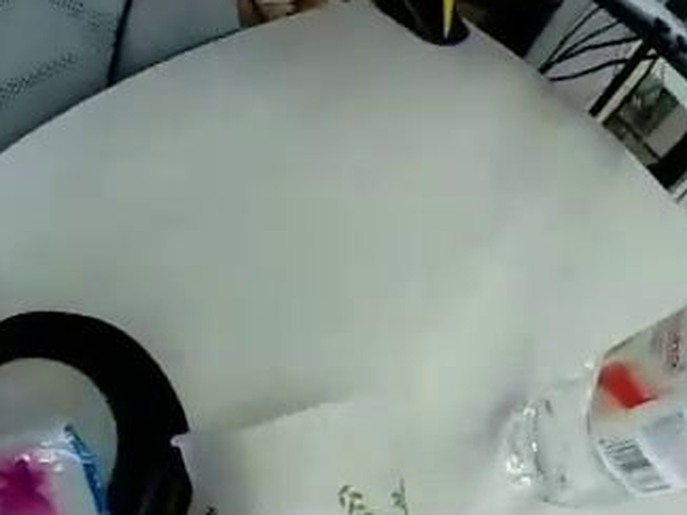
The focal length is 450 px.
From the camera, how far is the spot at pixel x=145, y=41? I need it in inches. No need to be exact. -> about 11 inches
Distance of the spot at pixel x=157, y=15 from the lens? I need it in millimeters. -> about 265 millimeters
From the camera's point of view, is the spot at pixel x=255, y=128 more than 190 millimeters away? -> yep
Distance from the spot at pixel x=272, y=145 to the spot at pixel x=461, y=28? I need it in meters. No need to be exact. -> about 0.27 meters
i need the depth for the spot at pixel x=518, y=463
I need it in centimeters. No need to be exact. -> about 17 centimeters
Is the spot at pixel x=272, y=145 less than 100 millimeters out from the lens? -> nope
